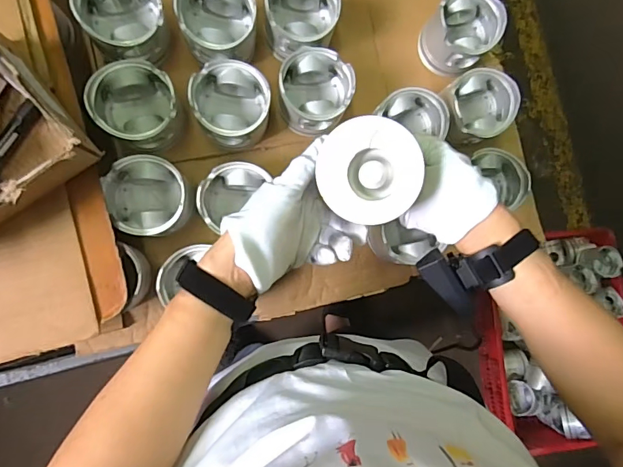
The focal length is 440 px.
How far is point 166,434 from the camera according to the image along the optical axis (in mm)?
333

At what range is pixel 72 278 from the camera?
0.487 metres

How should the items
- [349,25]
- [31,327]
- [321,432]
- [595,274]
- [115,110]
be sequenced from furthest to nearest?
[595,274] → [349,25] → [115,110] → [31,327] → [321,432]

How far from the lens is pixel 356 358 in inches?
15.37

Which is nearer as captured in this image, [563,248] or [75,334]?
[75,334]

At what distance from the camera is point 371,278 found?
625 mm

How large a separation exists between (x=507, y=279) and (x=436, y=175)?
0.115 m

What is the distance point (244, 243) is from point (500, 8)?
0.485 meters

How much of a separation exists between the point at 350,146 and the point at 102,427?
27.9 cm

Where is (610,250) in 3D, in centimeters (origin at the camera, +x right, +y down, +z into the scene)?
(88.7, 5.1, 124.0)

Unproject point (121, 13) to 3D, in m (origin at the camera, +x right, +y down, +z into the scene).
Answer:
(-0.234, -0.274, 0.565)

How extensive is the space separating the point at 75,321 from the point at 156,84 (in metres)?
0.293

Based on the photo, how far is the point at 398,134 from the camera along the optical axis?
36.8 cm

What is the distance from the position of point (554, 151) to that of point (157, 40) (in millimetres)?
1311

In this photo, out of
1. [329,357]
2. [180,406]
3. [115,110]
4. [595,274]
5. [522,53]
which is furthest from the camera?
[522,53]

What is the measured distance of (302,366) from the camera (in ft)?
1.269

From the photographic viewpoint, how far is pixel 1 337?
18.80 inches

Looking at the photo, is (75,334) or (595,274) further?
(595,274)

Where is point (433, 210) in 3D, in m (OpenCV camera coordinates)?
(0.118, -0.023, 0.415)

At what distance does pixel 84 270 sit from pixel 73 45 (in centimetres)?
29.6

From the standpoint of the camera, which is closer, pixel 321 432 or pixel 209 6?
pixel 321 432

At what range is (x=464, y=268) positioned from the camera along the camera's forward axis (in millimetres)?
412

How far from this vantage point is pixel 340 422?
0.906ft
